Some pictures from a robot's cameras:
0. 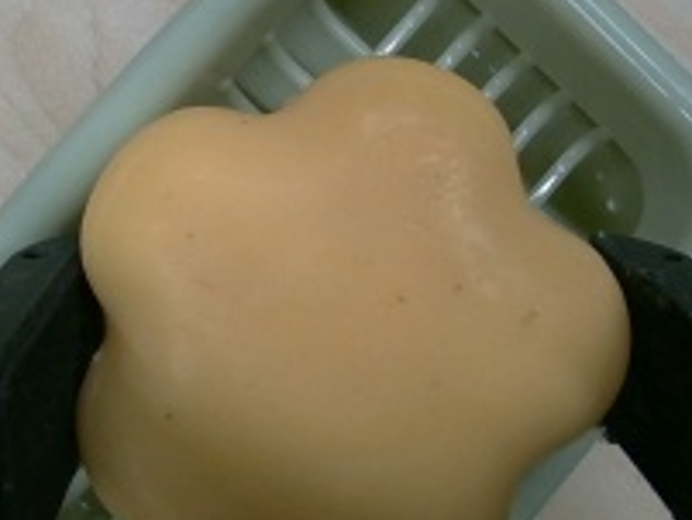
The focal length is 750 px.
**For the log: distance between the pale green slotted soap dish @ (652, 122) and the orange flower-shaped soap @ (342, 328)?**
7.0 cm.

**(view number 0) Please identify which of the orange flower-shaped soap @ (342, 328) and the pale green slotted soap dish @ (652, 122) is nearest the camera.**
The orange flower-shaped soap.

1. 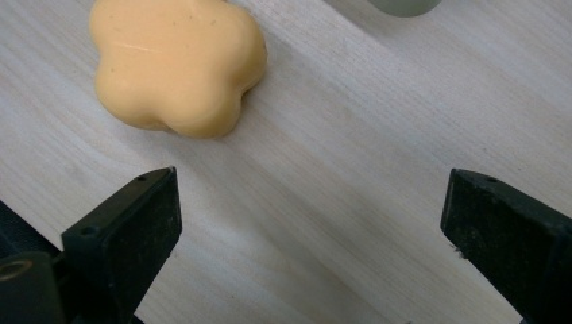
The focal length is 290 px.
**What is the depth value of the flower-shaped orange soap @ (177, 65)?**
10.0 cm.

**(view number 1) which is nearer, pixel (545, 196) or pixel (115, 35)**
Pixel (115, 35).

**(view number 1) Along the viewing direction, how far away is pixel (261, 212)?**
13.4 cm.

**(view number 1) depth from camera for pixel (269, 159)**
13.4 cm.

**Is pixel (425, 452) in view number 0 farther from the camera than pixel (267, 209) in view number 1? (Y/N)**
N.

